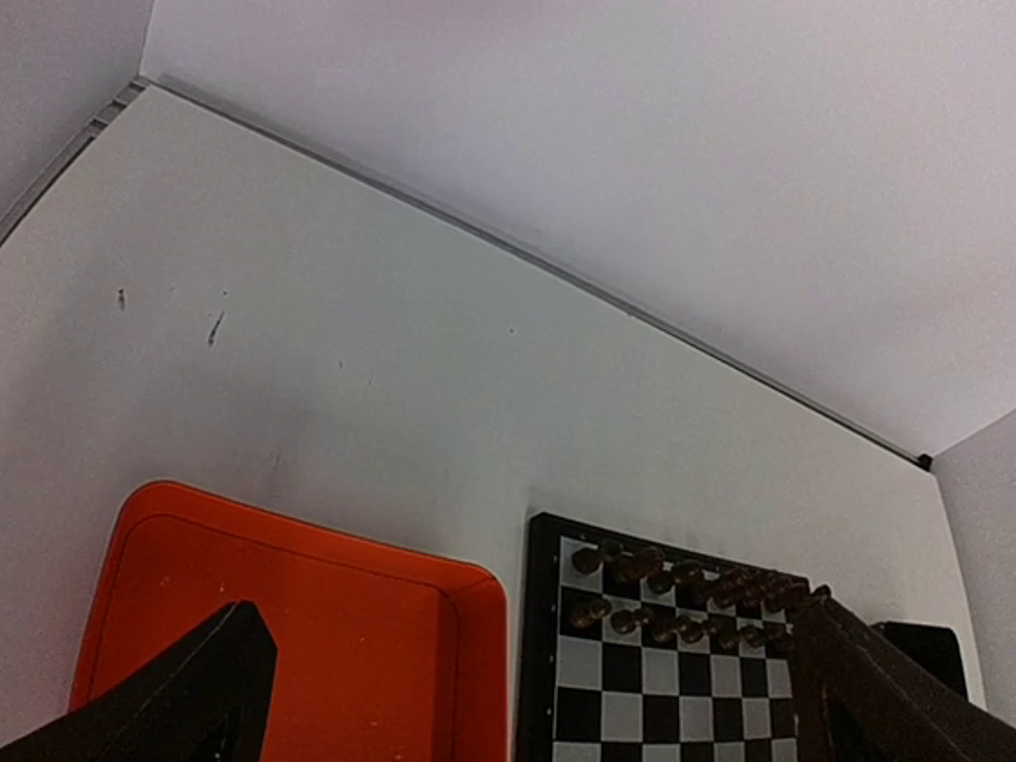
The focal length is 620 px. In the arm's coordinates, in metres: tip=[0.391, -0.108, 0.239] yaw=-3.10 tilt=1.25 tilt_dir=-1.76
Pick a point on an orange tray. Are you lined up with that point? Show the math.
Orange tray: pixel (388, 634)
Spot straight below the gripper: (262, 713)
Offset right in the picture ≈ 0.060 m
Offset up in the picture ≈ 0.055 m
Picture right, in the arm's axes = (cos(yaw), sin(yaw)) = (cos(-3.10), sin(-3.10)) = (-0.999, -0.042)
Picture up, in the arm's axes = (-sin(yaw), cos(yaw)) = (0.042, -0.999)
Move = offset right × picture right + offset up × picture up = 0.060 × (-0.999, -0.042) + 0.055 × (0.042, -0.999) = (-0.058, -0.057) m
New position = tip + move = (0.391, -0.108) + (-0.058, -0.057) = (0.333, -0.165) m
Length of the move = √((-0.058)² + (-0.057)²) = 0.081 m
Lined up (within 0.02 m)? 0.081 ≥ 0.02, so no
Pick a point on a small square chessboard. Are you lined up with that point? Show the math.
Small square chessboard: pixel (613, 701)
Spot straight below the gripper: (262, 713)
Offset right in the picture ≈ 0.197 m
Offset up in the picture ≈ 0.028 m
Picture right, in the arm's axes = (cos(yaw), sin(yaw)) = (cos(-3.10), sin(-3.10)) = (-0.999, -0.042)
Picture up, in the arm's axes = (-sin(yaw), cos(yaw)) = (0.042, -0.999)
Move = offset right × picture right + offset up × picture up = 0.197 × (-0.999, -0.042) + 0.028 × (0.042, -0.999) = (-0.196, -0.036) m
New position = tip + move = (0.391, -0.108) + (-0.196, -0.036) = (0.195, -0.144) m
Length of the move = √((-0.196)² + (-0.036)²) = 0.199 m
Lined up (within 0.02 m)? 0.199 ≥ 0.02, so no
